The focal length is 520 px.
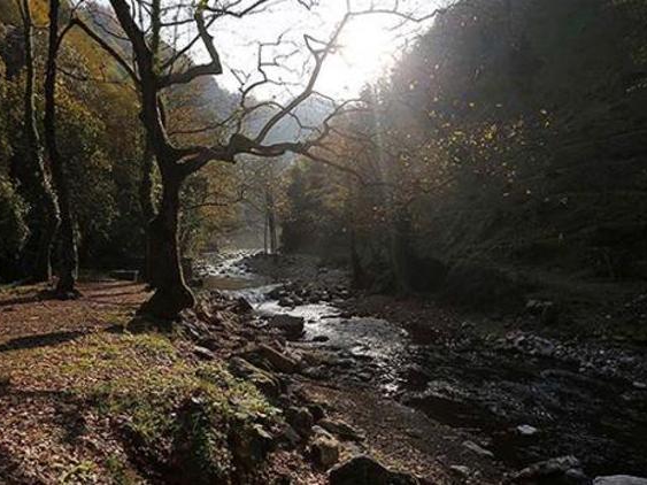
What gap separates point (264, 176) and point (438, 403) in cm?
3104

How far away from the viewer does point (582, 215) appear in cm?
2744

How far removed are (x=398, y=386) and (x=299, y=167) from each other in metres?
59.7

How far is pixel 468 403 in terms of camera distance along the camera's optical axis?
13912mm

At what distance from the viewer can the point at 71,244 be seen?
1660cm

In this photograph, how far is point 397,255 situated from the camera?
33303 mm

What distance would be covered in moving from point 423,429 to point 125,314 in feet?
28.0

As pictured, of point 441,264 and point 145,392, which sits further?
point 441,264

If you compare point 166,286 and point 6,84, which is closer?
point 166,286

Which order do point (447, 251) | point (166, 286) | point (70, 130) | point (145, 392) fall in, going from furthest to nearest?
point (447, 251) > point (70, 130) > point (166, 286) > point (145, 392)

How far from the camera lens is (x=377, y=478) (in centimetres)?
793

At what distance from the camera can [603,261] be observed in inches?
917

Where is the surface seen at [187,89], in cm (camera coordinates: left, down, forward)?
(851, -962, 3208)

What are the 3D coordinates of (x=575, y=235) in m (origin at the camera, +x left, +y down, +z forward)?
(-12.69, -0.38, 26.40)

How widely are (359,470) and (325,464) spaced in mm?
987

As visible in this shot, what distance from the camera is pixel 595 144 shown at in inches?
1283

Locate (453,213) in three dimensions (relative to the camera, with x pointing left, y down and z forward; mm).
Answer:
(-9156, -2071, 36712)

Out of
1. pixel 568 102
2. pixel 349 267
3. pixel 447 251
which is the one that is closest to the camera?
pixel 447 251

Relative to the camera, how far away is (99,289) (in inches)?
838

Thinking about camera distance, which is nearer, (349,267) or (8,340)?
(8,340)

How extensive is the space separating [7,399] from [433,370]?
520 inches

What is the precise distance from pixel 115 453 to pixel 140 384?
1.81 meters

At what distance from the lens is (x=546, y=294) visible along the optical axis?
22975mm
